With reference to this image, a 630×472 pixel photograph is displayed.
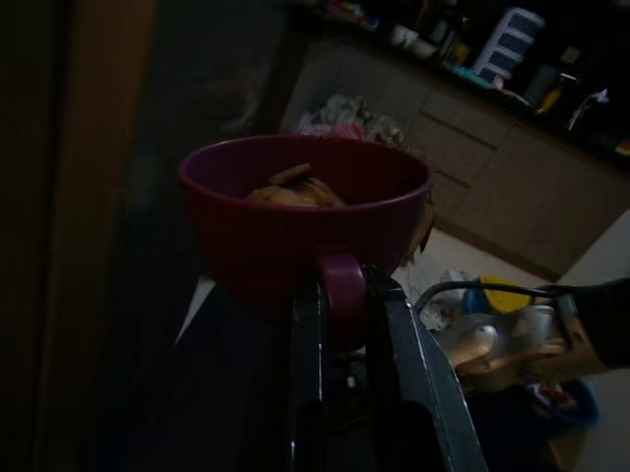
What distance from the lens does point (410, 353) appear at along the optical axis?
0.237 ft

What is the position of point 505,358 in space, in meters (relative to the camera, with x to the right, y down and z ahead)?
(0.148, 0.095, 0.310)

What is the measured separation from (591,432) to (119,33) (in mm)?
1195

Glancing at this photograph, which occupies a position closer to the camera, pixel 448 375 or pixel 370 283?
pixel 448 375

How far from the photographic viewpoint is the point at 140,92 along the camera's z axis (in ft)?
0.97

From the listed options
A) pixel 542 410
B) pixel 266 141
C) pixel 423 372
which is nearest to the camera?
pixel 423 372

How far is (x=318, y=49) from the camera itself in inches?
39.06

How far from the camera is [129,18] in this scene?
0.881ft

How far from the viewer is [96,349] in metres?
0.44

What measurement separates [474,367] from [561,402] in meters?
0.87

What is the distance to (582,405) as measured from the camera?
0.96 m

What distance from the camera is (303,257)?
0.373 feet

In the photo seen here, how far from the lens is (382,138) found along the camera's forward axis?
168.1 centimetres

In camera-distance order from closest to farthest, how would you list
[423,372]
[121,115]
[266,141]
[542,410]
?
[423,372]
[266,141]
[121,115]
[542,410]

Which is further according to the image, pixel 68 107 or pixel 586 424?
pixel 586 424

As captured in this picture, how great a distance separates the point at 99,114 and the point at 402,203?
0.28 metres

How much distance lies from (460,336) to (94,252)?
1.104 ft

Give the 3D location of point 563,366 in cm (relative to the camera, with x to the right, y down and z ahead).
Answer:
(18.3, 9.5, 29.2)

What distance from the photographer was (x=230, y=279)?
0.13 m

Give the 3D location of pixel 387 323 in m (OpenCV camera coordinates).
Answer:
(0.014, 0.017, 0.078)

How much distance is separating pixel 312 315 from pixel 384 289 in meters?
0.02

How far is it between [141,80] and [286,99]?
673 mm

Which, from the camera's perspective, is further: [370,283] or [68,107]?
[68,107]
